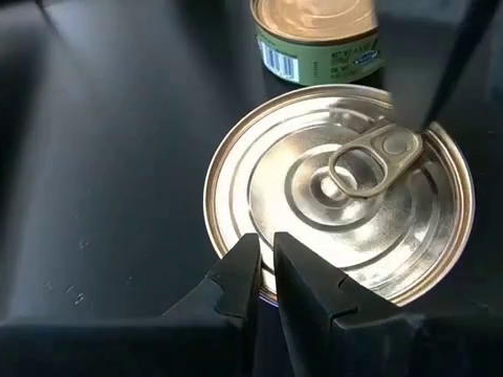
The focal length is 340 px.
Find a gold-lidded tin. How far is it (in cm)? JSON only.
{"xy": [391, 236], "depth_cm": 10.5}
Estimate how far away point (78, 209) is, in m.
0.14
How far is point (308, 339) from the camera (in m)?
0.07
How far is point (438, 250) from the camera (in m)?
0.10
